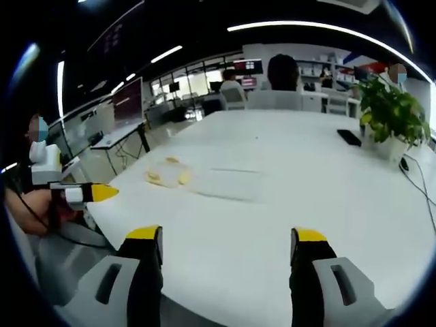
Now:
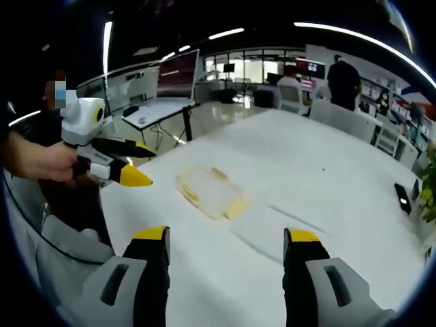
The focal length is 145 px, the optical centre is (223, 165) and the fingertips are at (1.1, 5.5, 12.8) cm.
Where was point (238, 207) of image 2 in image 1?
[189, 176]
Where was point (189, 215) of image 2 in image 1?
[155, 191]
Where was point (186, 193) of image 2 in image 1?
[150, 177]
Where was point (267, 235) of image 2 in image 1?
[215, 185]
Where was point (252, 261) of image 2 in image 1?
[205, 202]
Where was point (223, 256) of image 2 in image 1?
[183, 206]
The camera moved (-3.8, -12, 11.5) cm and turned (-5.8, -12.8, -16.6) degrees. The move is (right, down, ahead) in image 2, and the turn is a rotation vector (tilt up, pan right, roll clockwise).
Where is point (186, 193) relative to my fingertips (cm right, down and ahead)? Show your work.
In image 1: (150, 177)
Lens distortion: small
With the camera's turn undone = (150, 177) rotated by (5.8, 12.8, 16.6) degrees = (188, 147)
Shift in y = 147 - 193 = -46 px
Pixels from centre = 147 - 165 = -18 px
Depth = (focal length * move down - pixels from centre * move ahead) / shift = (145 * (-12) - (-18) * 11.5) / (-46) = (-1740 - (-207)) / (-46) = -1533 / (-46) = 33.3 cm
Right of the camera ~ -8.9 cm
Down from the camera ~ 6.5 cm
From the fingertips = (right, down, depth) - fingertips = (-8.9, 6.5, 33.3) - (1.1, 5.5, 12.8) = (-10.0, 1.0, 20.5) cm
If I closed now, would that point be between the fingertips? no
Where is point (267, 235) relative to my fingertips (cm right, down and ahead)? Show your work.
In image 1: (215, 185)
Lens distortion: too large to triangulate
Depth by eye ~ 24.9 cm
Right of the camera ~ 8.5 cm
Down from the camera ~ 13.5 cm
From the fingertips = (right, down, depth) - fingertips = (8.5, 13.5, 24.9) - (1.1, 5.5, 12.8) = (7.4, 8.0, 12.1) cm
If I closed now, would that point be between the fingertips? no
